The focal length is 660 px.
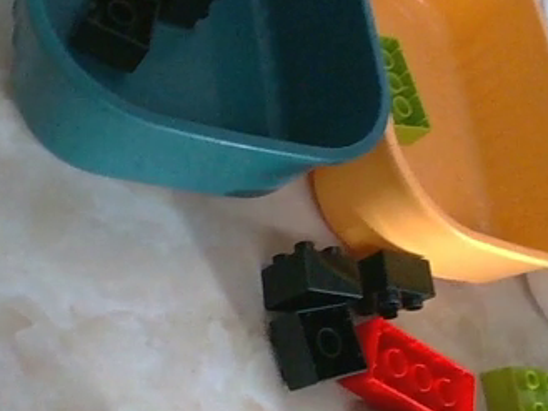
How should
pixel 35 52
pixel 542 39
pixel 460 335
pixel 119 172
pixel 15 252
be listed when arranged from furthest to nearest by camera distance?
pixel 542 39, pixel 460 335, pixel 119 172, pixel 15 252, pixel 35 52

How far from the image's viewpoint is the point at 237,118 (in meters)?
0.33

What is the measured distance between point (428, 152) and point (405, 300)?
0.13m

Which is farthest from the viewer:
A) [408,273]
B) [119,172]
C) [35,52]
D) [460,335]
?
[460,335]

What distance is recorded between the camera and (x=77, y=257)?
0.26 m

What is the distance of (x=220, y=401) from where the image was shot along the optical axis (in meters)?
0.27

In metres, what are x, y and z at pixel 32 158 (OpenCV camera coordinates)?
(-0.100, -0.020, 0.261)

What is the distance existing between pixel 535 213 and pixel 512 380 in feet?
0.34

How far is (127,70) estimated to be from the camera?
0.30m

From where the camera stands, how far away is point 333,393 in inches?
12.06

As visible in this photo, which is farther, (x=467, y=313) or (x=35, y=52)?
(x=467, y=313)

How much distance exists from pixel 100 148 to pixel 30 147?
39mm

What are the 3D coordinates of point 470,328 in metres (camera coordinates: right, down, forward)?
(0.109, 0.070, 0.387)

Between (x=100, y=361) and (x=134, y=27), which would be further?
(x=134, y=27)

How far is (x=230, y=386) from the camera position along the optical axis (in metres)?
0.27

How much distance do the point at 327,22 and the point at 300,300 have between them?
14.1cm

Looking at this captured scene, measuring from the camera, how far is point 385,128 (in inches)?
11.75

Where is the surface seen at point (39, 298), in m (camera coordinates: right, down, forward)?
(-0.089, 0.035, 0.238)

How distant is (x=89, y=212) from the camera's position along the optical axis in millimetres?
267

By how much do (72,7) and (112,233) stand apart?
0.11 metres

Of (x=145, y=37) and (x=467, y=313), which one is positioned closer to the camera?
(x=145, y=37)

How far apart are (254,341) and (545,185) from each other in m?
0.22

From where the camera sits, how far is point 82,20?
10.88 inches
